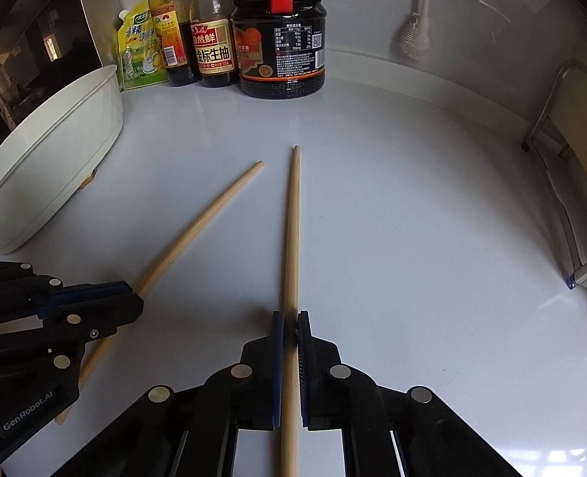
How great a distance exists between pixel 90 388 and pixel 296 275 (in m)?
0.15

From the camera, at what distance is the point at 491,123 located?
247 millimetres

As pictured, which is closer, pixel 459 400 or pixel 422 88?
pixel 459 400

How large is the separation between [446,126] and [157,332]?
1.071ft

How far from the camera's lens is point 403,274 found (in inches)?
5.54

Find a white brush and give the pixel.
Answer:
(414, 37)

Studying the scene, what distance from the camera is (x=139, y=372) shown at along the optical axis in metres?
0.11

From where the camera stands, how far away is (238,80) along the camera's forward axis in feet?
0.95

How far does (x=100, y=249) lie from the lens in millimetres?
156

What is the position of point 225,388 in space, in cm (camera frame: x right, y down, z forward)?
(-2.0, 4.4, 6.6)

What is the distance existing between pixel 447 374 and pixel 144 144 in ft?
1.03

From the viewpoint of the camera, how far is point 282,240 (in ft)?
0.51

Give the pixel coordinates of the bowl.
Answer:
[53, 175]

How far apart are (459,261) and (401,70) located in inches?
9.94

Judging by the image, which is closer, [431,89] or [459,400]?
[459,400]

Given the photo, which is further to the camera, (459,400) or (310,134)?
(310,134)

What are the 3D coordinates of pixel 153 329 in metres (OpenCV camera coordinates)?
(-0.079, 0.050, 0.124)

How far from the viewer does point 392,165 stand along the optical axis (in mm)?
193

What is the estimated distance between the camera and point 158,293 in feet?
0.45
